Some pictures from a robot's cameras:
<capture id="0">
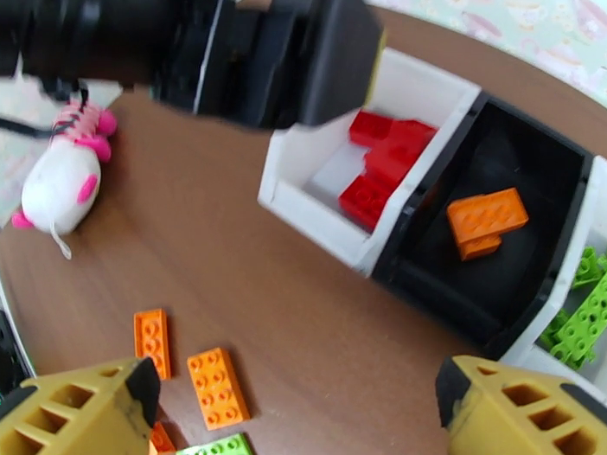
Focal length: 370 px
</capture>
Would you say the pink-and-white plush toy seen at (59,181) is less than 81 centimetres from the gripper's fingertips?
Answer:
Yes
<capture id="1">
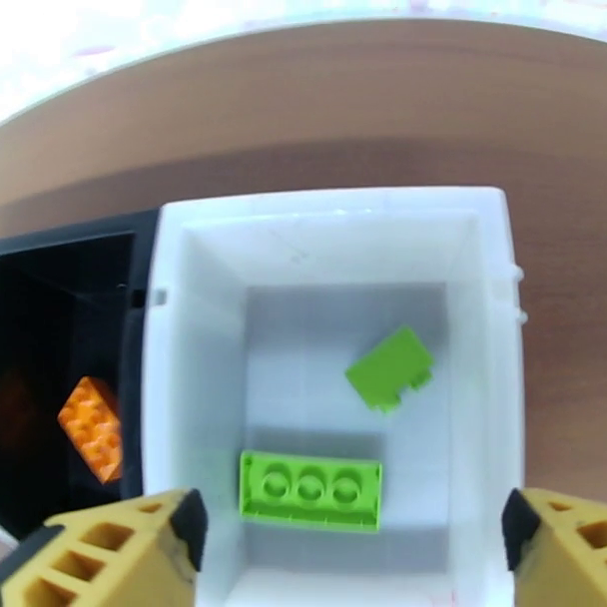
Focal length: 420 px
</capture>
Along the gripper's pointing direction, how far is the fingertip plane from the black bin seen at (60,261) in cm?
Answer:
8.9 centimetres
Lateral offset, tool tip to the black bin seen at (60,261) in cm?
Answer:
14.4 centimetres left
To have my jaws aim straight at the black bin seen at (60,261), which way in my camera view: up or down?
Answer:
Up
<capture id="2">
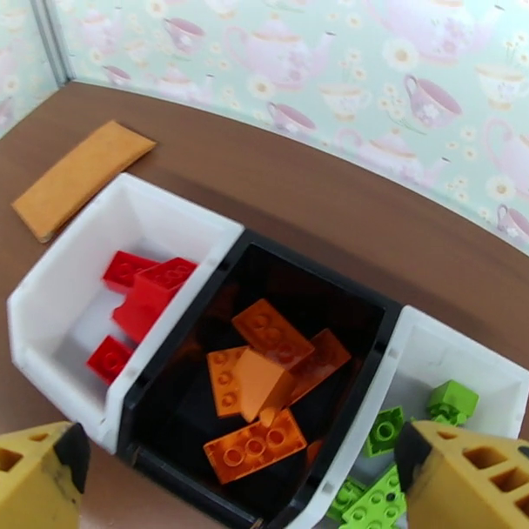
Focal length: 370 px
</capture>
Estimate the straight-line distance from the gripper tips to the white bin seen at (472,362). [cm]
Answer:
19.0 centimetres
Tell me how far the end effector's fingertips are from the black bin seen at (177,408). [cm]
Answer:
18.8 centimetres
